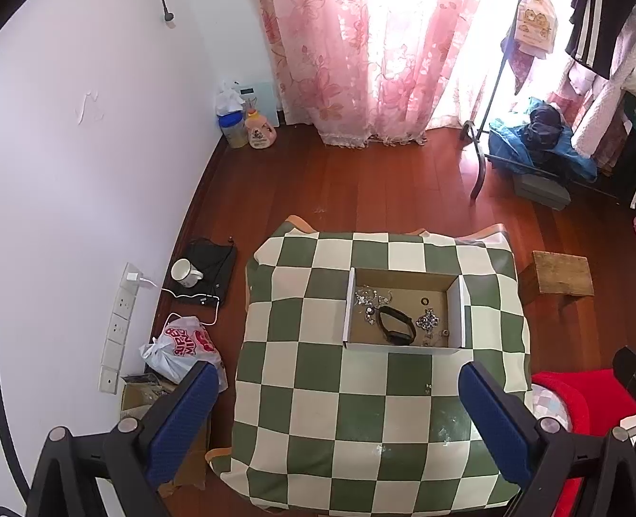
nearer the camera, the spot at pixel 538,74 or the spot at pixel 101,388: The spot at pixel 101,388
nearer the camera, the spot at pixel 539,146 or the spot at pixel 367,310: The spot at pixel 367,310
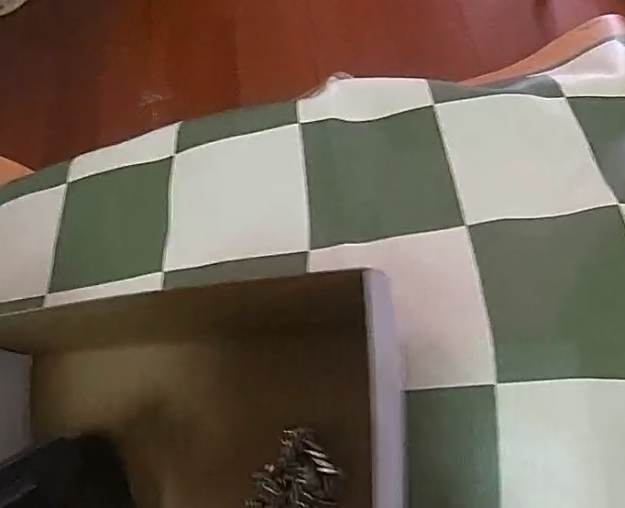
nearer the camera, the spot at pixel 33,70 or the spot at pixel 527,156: The spot at pixel 527,156
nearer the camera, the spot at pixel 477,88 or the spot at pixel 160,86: The spot at pixel 477,88
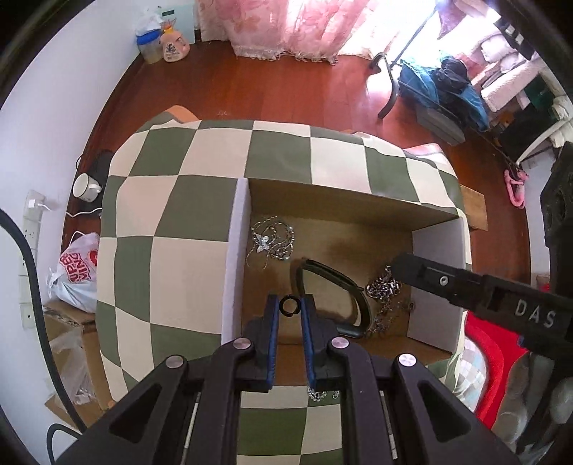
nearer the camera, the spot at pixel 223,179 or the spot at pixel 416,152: The spot at pixel 223,179
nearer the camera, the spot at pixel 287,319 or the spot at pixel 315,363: The spot at pixel 315,363
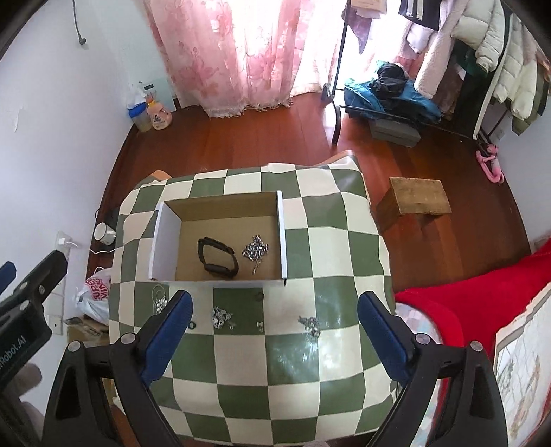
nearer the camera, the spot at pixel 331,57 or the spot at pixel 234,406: The spot at pixel 234,406
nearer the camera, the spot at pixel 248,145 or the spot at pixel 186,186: The spot at pixel 186,186
